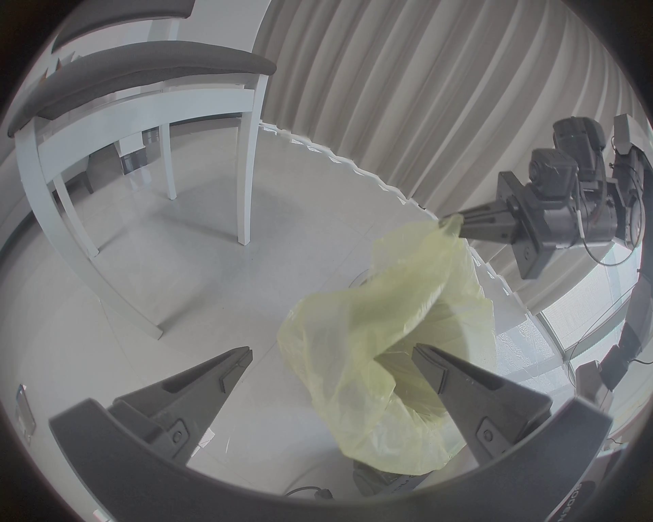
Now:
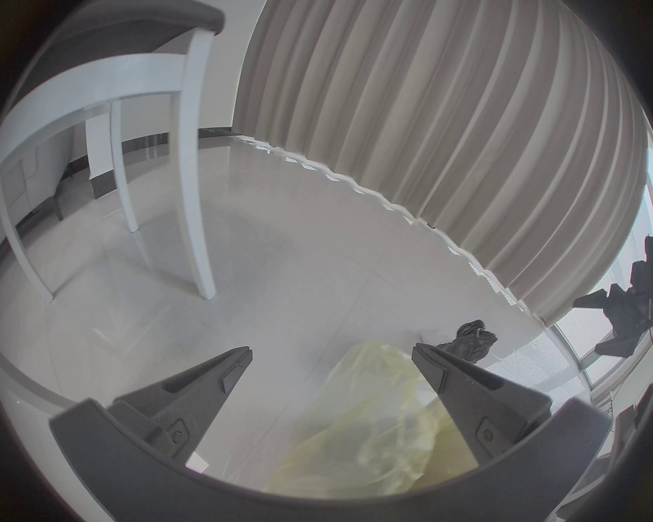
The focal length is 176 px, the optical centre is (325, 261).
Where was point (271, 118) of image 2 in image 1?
[279, 102]
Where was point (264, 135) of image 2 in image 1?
[272, 118]
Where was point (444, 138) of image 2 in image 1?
[436, 129]
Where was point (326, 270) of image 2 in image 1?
[328, 231]
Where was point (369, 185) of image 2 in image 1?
[367, 167]
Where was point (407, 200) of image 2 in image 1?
[400, 183]
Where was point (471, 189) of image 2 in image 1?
[459, 176]
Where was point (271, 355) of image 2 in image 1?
[290, 281]
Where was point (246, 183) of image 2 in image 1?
[261, 163]
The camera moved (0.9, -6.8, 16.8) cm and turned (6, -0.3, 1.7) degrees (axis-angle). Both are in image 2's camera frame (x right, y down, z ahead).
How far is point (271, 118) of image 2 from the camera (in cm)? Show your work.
In image 1: (279, 102)
Lens distortion: too large to triangulate
Estimated depth ≈ 116.8 cm
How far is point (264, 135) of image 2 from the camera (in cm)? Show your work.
In image 1: (272, 118)
Lens distortion: too large to triangulate
Estimated depth ≈ 128.3 cm
